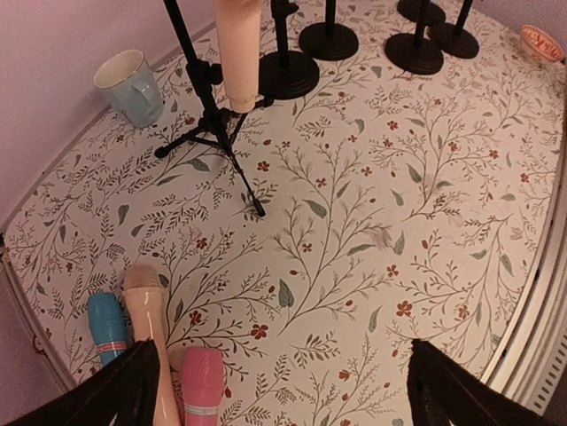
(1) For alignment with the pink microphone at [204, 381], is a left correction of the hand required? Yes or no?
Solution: yes
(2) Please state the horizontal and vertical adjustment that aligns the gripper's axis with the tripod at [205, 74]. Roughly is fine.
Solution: Move 8 centimetres left and 9 centimetres up.
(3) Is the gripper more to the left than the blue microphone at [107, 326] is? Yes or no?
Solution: no
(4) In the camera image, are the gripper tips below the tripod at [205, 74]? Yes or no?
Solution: Yes.
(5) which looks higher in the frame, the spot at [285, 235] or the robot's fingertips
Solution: In the frame, the spot at [285, 235] appears higher than the robot's fingertips.
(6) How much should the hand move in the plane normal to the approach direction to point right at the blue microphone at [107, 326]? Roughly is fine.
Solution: It's 20 centimetres left and 16 centimetres down.
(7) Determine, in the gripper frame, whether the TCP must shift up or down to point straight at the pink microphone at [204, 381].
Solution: Move the gripper down.
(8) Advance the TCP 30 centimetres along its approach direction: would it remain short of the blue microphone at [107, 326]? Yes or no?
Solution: no
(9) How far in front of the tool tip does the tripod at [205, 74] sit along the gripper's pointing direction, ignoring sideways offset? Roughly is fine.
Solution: 24 centimetres more.
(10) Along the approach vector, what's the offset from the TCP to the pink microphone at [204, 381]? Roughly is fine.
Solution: The pink microphone at [204, 381]: 10 centimetres.
